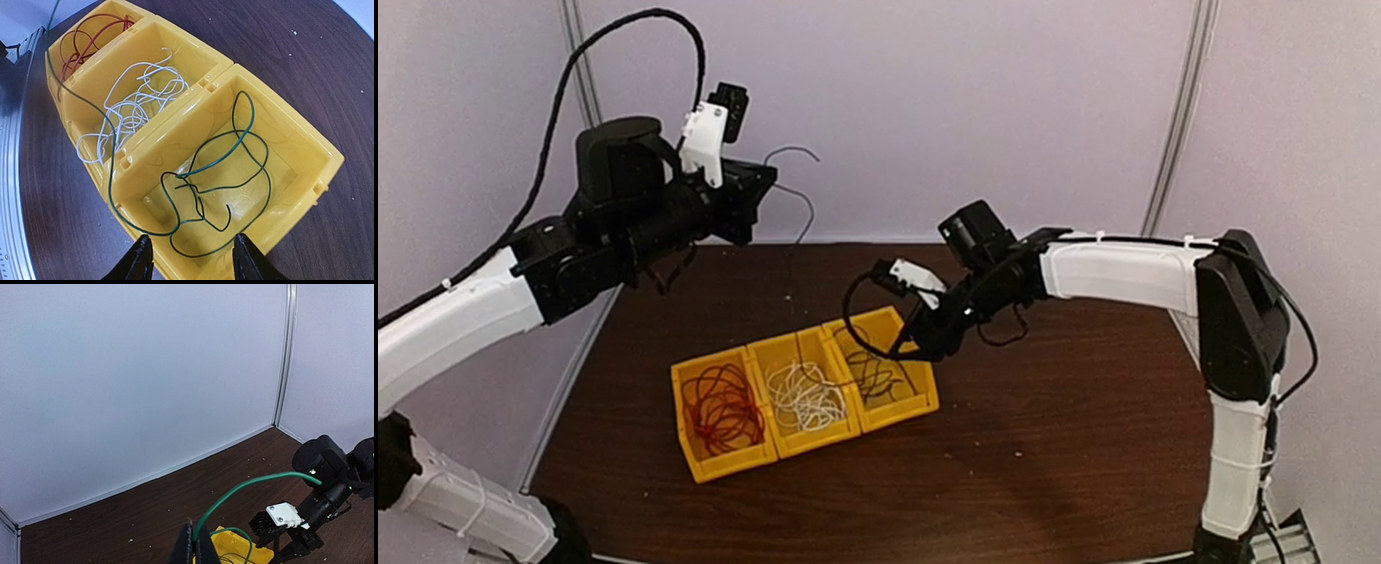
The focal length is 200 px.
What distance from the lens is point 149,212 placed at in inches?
7.96

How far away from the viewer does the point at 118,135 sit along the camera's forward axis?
8.77 inches

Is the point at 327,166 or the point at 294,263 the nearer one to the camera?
the point at 327,166

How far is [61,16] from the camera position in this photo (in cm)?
39.9

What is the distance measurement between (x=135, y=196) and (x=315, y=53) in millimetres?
311

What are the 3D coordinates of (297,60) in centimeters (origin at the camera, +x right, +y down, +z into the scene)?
(15.4, -11.2, 23.9)

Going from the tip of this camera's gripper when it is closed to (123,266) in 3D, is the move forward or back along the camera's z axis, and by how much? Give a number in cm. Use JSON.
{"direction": "back", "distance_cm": 3.0}

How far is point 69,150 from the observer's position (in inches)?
9.92

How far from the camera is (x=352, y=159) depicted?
183mm

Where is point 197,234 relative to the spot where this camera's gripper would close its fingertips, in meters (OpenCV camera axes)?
(0.007, 0.044, 0.097)

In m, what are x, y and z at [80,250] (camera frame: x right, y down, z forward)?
(-0.141, 0.145, 0.202)

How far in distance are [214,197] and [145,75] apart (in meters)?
0.16

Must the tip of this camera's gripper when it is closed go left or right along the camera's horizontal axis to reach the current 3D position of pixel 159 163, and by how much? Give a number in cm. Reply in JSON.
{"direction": "left", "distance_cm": 2.8}

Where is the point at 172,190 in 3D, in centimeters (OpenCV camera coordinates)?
(-1.9, 5.6, 20.8)

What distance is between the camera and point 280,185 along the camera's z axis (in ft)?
0.62

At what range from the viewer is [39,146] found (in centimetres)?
26.7

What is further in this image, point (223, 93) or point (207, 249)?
point (207, 249)

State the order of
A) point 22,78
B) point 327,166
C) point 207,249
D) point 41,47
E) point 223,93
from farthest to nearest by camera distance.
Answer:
1. point 41,47
2. point 22,78
3. point 207,249
4. point 223,93
5. point 327,166

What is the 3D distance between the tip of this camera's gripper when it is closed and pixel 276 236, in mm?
61

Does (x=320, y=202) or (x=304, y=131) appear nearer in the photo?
(x=304, y=131)

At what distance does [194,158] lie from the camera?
21.2 cm

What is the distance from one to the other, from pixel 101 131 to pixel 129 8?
0.17 m

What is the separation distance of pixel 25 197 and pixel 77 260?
0.15 metres

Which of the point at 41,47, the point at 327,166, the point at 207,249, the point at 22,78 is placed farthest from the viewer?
the point at 41,47

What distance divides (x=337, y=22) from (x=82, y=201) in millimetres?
512

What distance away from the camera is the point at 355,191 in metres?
0.17

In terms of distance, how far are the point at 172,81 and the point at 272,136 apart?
0.13m
